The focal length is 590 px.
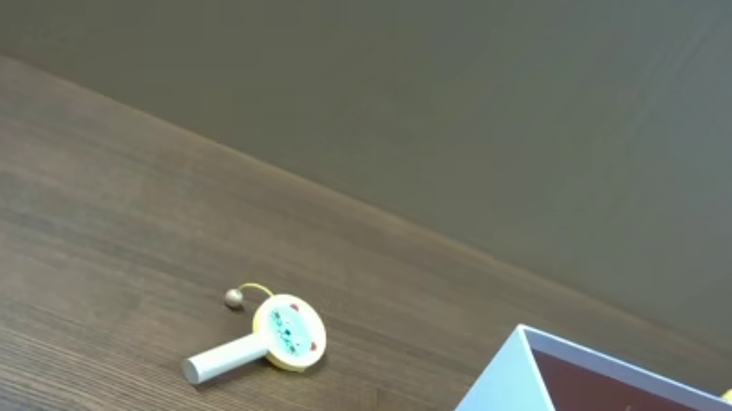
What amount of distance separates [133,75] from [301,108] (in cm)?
16.9

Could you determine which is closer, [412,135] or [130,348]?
[130,348]

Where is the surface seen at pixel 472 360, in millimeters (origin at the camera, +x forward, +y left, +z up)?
(460, -82, -121)

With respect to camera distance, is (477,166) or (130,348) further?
(477,166)

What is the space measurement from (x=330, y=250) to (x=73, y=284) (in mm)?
227

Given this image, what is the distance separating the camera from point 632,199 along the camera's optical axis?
0.63 meters

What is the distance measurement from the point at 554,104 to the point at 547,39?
0.205ft

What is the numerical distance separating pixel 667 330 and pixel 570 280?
13.4 centimetres

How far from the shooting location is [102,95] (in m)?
0.58

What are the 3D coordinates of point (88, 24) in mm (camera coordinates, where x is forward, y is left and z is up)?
(555, 266, 173)

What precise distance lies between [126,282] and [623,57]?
18.63 inches

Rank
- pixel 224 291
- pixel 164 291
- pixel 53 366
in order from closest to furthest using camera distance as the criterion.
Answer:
pixel 53 366, pixel 164 291, pixel 224 291

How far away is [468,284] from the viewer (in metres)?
0.57

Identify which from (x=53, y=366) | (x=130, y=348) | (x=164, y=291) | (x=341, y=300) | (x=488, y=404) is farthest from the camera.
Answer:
(x=341, y=300)

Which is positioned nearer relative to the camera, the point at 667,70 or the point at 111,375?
the point at 111,375

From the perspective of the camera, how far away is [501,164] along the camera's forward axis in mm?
612

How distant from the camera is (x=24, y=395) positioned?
0.26m

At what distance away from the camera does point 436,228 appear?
644mm

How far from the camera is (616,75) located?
0.57 metres

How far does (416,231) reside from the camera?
625 mm

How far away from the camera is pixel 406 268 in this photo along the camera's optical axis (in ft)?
1.79

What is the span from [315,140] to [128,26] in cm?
21.0

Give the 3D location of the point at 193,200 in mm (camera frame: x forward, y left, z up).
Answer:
(484, 144, 4)
